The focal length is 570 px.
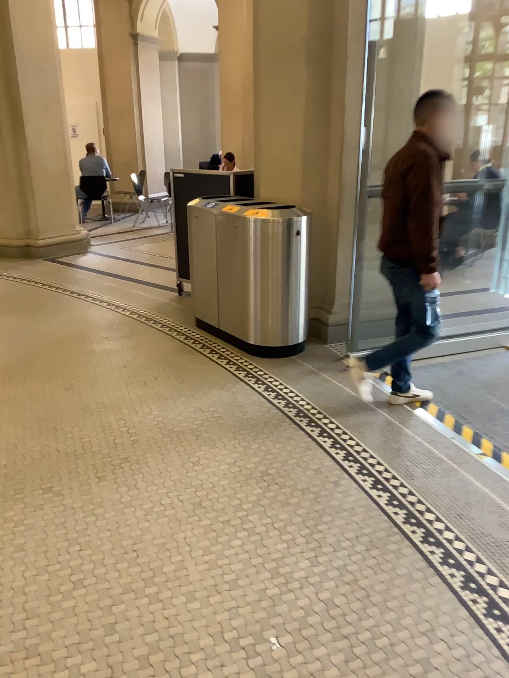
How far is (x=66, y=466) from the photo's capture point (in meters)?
2.70

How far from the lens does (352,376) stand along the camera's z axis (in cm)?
364

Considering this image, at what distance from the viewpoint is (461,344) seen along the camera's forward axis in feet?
13.6

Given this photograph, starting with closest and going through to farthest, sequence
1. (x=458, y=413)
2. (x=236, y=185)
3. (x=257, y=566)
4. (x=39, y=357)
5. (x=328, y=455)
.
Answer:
(x=257, y=566) < (x=328, y=455) < (x=458, y=413) < (x=39, y=357) < (x=236, y=185)

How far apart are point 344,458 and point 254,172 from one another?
2.69 metres

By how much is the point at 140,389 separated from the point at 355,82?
2449 mm

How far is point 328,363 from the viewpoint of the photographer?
3906 millimetres

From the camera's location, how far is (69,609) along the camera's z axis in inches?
74.6

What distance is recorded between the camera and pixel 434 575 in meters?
2.03

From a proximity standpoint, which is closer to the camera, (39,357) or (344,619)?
(344,619)

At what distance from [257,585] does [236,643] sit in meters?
0.25

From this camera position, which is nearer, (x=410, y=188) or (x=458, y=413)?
(x=410, y=188)

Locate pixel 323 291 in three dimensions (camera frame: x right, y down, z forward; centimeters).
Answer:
(52, -35, 431)

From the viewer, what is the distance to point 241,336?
4047 mm

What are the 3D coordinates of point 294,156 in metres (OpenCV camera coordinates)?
(0.28, -1.31, 4.09)

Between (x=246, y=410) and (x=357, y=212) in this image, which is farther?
(x=357, y=212)

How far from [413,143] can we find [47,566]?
252 cm

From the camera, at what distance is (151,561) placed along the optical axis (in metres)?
2.10

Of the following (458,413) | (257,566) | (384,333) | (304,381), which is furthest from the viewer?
(384,333)

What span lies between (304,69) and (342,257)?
1.30 metres

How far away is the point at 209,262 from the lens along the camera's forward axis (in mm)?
4125

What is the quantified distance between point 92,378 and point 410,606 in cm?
245

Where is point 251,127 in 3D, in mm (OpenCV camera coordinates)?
(-29, -1658, 4465)
